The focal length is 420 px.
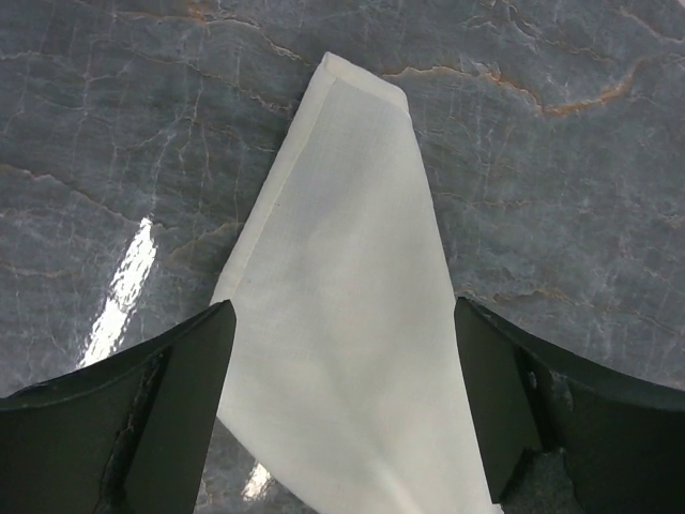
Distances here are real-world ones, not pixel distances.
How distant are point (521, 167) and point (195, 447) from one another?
233 mm

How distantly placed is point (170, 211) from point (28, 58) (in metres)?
0.08

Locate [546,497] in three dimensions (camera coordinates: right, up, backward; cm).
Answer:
(4.0, -4.8, -8.4)

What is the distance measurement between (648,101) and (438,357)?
22.4cm

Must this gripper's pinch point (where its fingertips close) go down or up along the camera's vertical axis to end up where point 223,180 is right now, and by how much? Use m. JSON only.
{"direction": "up", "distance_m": 0.057}

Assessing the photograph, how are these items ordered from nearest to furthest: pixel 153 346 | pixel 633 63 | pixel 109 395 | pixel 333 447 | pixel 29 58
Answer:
pixel 109 395 < pixel 153 346 < pixel 29 58 < pixel 333 447 < pixel 633 63

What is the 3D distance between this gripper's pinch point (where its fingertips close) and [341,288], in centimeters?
8.3

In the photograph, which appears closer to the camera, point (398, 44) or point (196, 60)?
point (196, 60)

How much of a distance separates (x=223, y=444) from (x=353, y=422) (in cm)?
7.4

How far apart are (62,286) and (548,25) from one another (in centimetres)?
30.0

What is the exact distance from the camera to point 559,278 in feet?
0.91

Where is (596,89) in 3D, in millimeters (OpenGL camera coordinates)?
(159, 108, -266)

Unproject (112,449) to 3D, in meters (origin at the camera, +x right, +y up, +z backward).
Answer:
(-0.042, -0.034, -0.074)

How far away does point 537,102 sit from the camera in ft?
0.83

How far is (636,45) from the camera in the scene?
27.0 centimetres

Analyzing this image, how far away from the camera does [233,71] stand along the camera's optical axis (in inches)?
7.89

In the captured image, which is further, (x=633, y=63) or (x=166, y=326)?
(x=633, y=63)

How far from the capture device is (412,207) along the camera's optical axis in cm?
23.8

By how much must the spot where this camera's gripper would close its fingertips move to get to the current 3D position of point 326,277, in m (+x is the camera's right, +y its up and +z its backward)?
(-0.010, 0.008, -0.079)

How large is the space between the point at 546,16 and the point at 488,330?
225 mm

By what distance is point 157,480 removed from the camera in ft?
0.30

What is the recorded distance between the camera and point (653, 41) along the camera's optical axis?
0.899ft

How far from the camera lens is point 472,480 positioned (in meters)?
0.26

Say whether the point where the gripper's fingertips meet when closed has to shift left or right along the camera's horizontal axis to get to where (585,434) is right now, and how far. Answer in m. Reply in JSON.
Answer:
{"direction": "right", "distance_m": 0.041}

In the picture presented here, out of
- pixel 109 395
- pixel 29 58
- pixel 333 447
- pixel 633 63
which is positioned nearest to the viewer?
pixel 109 395

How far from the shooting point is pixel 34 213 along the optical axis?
7.24 inches

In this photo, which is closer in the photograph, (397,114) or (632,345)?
(397,114)
